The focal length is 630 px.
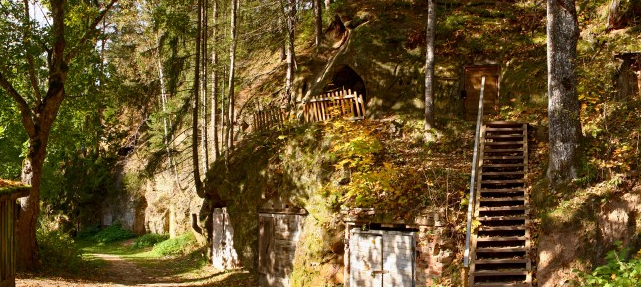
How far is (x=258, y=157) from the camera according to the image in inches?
796

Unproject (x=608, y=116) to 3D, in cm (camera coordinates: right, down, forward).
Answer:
(643, -60, 1389)

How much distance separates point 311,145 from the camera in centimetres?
1759

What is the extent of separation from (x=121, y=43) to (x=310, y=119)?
21.4 meters

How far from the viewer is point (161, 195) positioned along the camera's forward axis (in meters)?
36.6

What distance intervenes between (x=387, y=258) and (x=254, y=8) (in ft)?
58.3

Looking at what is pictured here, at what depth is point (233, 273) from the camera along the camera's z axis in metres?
21.0

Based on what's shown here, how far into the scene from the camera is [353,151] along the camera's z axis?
15.8 metres

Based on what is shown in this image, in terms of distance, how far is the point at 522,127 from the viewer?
1543 centimetres

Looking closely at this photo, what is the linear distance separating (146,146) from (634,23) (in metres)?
27.9

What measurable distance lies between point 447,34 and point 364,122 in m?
6.02

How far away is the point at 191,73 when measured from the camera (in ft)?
107

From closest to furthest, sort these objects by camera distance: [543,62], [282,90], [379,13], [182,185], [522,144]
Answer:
[522,144]
[543,62]
[379,13]
[282,90]
[182,185]

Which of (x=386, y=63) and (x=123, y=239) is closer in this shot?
(x=386, y=63)

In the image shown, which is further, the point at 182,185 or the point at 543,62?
the point at 182,185

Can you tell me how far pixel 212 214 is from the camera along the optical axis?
23.9 meters

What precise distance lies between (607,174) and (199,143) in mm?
24516

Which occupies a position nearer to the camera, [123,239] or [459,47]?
[459,47]

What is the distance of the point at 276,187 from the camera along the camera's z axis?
731 inches

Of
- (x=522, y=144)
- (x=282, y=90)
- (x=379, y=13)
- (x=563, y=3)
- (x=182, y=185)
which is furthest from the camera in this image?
(x=182, y=185)

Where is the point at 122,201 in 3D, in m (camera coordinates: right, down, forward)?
(-12.05, 3.53, 38.57)

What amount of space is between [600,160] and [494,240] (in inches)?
99.0

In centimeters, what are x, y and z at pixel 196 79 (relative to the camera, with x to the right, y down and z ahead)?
(-485, -251, 2471)
